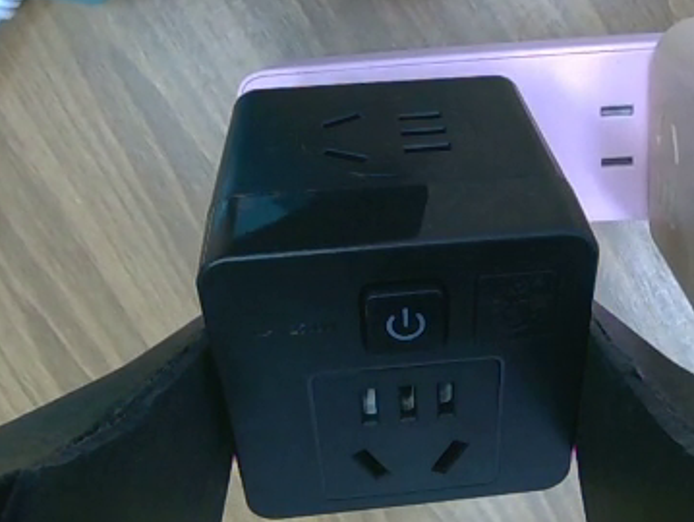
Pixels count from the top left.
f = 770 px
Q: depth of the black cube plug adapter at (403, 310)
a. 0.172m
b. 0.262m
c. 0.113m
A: c
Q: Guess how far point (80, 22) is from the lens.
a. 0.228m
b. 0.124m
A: a
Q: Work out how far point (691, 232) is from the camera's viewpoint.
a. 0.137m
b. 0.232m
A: a
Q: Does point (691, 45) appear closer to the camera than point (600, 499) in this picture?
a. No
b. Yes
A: a
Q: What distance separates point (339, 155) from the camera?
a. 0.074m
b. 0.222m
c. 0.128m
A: c
